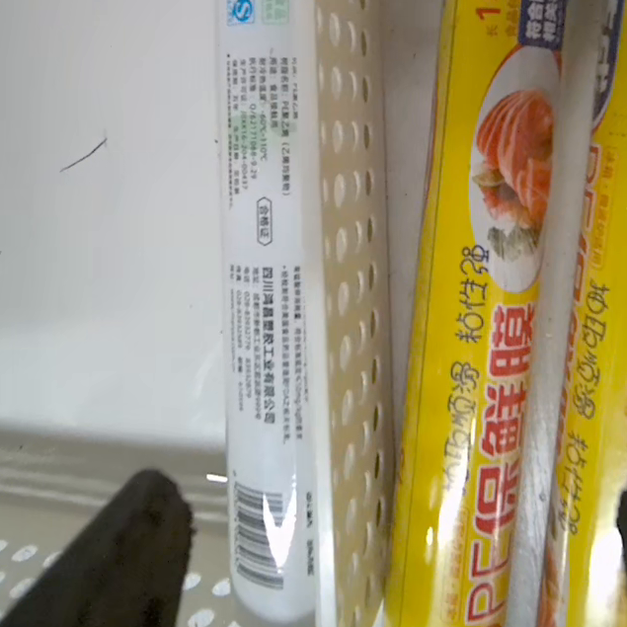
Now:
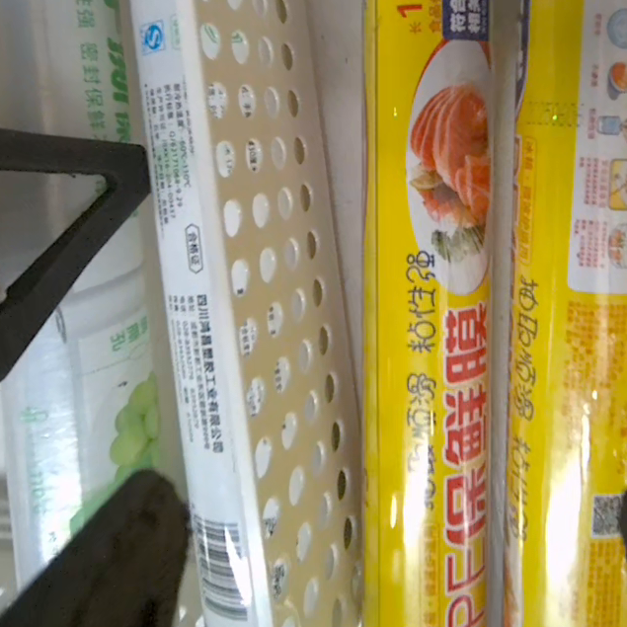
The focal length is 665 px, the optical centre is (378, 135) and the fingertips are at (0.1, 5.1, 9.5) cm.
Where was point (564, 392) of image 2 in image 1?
out of view
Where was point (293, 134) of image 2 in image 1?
[363, 120]
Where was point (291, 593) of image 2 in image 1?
[340, 564]
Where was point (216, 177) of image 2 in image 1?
[319, 154]
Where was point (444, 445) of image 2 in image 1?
[482, 436]
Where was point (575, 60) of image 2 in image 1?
out of view
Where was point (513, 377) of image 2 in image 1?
[573, 376]
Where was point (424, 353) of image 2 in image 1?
[471, 344]
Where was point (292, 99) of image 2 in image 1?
[364, 86]
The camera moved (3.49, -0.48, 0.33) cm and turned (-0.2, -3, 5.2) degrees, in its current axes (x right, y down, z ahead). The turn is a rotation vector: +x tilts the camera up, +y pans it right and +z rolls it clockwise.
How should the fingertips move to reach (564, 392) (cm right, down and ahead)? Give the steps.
Match in image 1: out of view, so can't triangulate
Depth ≈ 18.0 cm
Right of the camera ≈ 5.0 cm
Down from the camera ≈ 6.5 cm
From the fingertips = (right, down, depth) − fingertips = (5.0, 6.5, 18.0) − (0.1, 5.1, 9.5) = (4.9, 1.4, 8.5) cm
Would the fingertips close on that exact spot? no
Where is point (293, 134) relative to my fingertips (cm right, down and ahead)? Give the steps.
Match in image 1: (363, 120)
Lens distortion: small
Corrected for the turn = (363, 120) rotated by (0.2, 3, -5.2) degrees = (396, 118)
Parallax in x = 396 − 293 = 103 px
Pixels from centre = 396 − 378 = 18 px
Depth = (focal length × move right − pixels from centre × move ahead) / parallax = (665 × 3.49 − 18 × 0.33) / 103 = (2320.85 − 5.94) / 103 = 2314.91 / 103 = 22.5 cm
Right of the camera = (x − centre x) × depth / focal length = (293 − 378) × 22.5 / 665 = -2.9 cm
Down from the camera = (y − centre y) × depth / focal length = (134 − 135) × 22.5 / 665 = 0.0 cm
From the fingertips = (right, down, depth) − fingertips = (-2.9, 0.0, 22.5) − (0.1, 5.1, 9.5) = (-3.0, -5.1, 13.0) cm
Would the fingertips close on that exact spot? no
